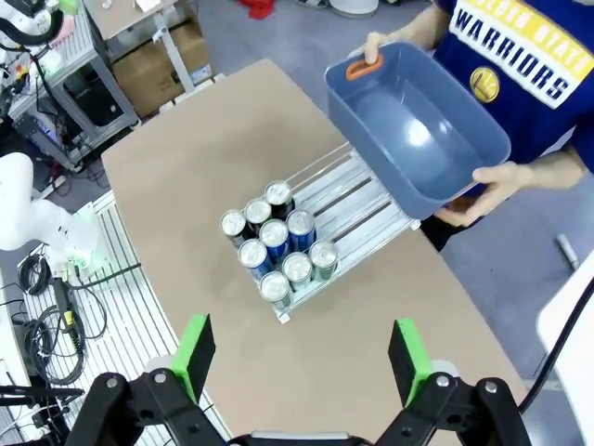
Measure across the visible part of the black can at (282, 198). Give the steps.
Physical size ≈ 4.8 cm
Edges: (270, 204), (292, 194)
Size in pixels = sqrt((292 - 270)^2 + (204 - 194)^2) = 24 px
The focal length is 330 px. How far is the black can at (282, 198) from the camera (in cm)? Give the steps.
Depth = focal length * physical size / size in pixels = 330 * 4.8 / 24 = 66.0 cm
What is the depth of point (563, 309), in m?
0.652
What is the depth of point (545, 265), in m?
1.537
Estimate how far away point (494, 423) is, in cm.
7.1
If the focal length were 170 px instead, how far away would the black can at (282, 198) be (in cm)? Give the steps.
Depth = focal length * physical size / size in pixels = 170 * 4.8 / 24 = 34.0 cm
